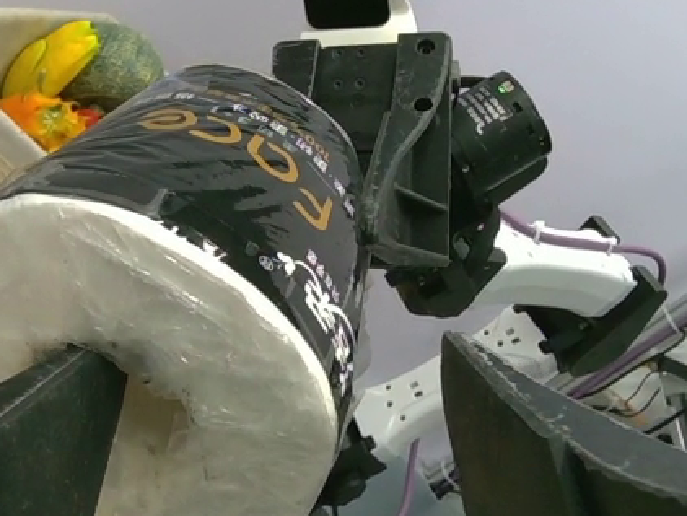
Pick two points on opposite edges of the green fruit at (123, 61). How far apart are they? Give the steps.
Real size ≈ 9.8 cm
Edges: (101, 108), (137, 33)
Size in pixels = √((137 − 101)² + (108 − 33)²) = 83 px
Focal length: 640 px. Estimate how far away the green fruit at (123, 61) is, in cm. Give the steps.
Depth = focal length × real size ÷ size in pixels = 640 × 9.8 ÷ 83 = 75.6 cm
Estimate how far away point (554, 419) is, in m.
0.089
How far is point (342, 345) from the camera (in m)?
0.134
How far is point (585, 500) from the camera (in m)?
0.070
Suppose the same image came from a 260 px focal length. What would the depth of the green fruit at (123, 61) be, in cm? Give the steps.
Depth = focal length × real size ÷ size in pixels = 260 × 9.8 ÷ 83 = 30.7 cm
